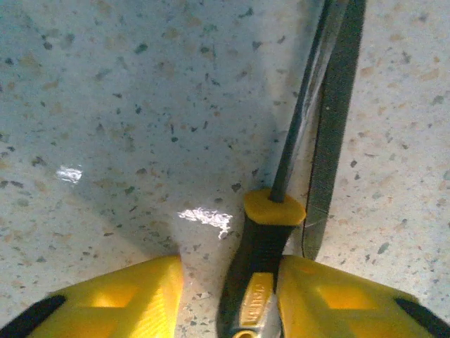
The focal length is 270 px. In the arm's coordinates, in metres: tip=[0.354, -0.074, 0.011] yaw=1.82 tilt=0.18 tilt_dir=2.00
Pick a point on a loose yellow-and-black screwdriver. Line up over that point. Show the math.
Loose yellow-and-black screwdriver: pixel (273, 208)
Going straight down, the gripper lands at: (228, 269)
Error right in the image: about 0.012 m
Error up in the image: about 0.027 m
Image right, in the arm's axes = (cos(yaw), sin(yaw)) = (cos(1.82), sin(1.82)) = (-0.247, 0.969)
Image up, in the arm's axes = (-sin(yaw), cos(yaw)) = (-0.969, -0.247)
Move = error right * image right + error up * image up = 0.012 * (-0.247, 0.969) + 0.027 * (-0.969, -0.247) = (-0.029, 0.005) m
Goal = tip + move = (0.354, -0.074) + (-0.029, 0.005) = (0.325, -0.069) m
Distance to move = sqrt((-0.029)^2 + 0.005^2) = 0.029 m
Already lined up (within 0.02 m)? 0.029 >= 0.02, so no
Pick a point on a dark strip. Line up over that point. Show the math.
Dark strip: pixel (336, 119)
Going straight down, the gripper lands at: (228, 269)
Error right in the image: about 0.028 m
Error up in the image: about 0.051 m
Image right, in the arm's axes = (cos(yaw), sin(yaw)) = (cos(1.82), sin(1.82)) = (-0.247, 0.969)
Image up, in the arm's axes = (-sin(yaw), cos(yaw)) = (-0.969, -0.247)
Move = error right * image right + error up * image up = 0.028 * (-0.247, 0.969) + 0.051 * (-0.969, -0.247) = (-0.056, 0.015) m
Goal = tip + move = (0.354, -0.074) + (-0.056, 0.015) = (0.298, -0.059) m
Distance to move = sqrt((-0.056)^2 + 0.015^2) = 0.058 m
Already lined up (within 0.02 m)? 0.058 >= 0.02, so no
